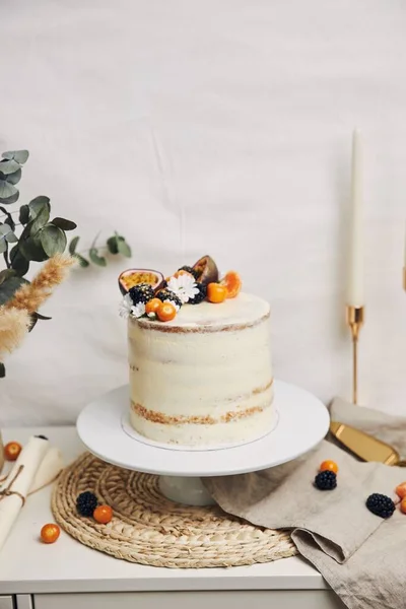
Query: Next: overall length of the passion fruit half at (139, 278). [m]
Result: Roughly 0.05 m at its longest.
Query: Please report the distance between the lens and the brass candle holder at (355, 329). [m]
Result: It's roughly 1.54 m from the lens.
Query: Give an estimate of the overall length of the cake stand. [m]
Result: I make the cake stand about 0.27 m.
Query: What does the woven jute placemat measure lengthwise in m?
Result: About 0.28 m.
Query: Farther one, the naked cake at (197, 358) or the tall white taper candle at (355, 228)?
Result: The tall white taper candle is the more distant one.
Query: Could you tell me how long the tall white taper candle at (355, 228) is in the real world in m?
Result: Roughly 0.23 m at its longest.
